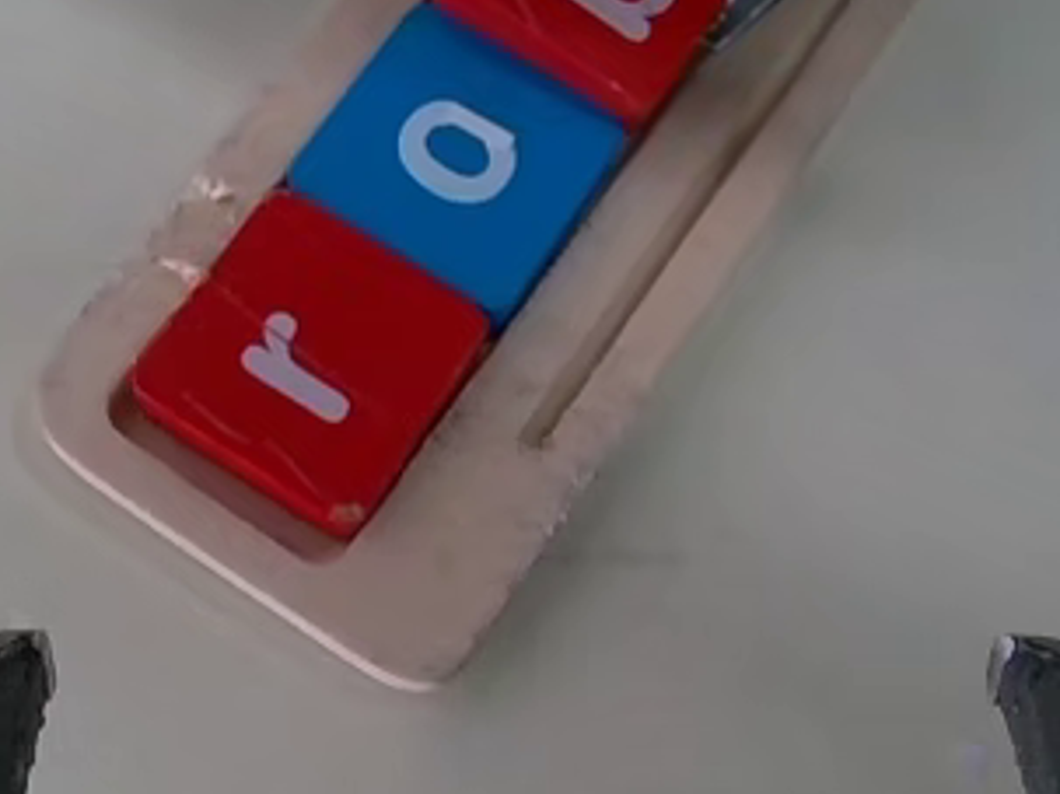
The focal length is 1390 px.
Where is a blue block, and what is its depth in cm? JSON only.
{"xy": [456, 155], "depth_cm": 16.3}
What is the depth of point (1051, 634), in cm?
16.7
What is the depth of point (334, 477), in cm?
15.4
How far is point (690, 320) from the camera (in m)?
0.167
